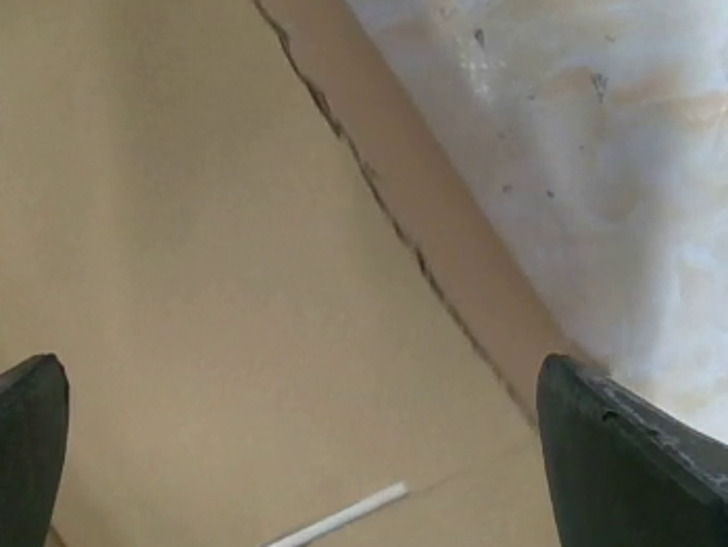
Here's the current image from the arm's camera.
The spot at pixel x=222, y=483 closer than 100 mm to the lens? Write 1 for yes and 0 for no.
0
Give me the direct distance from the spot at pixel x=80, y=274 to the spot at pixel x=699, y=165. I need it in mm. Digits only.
173
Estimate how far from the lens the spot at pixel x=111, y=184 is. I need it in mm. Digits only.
255
